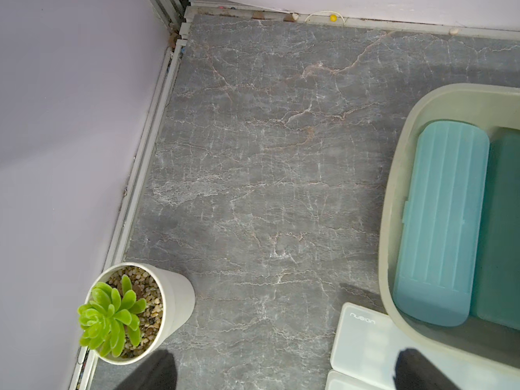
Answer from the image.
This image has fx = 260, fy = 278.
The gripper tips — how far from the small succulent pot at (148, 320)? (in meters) About 0.223 metres
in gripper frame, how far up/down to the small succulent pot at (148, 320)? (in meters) Down 0.123 metres
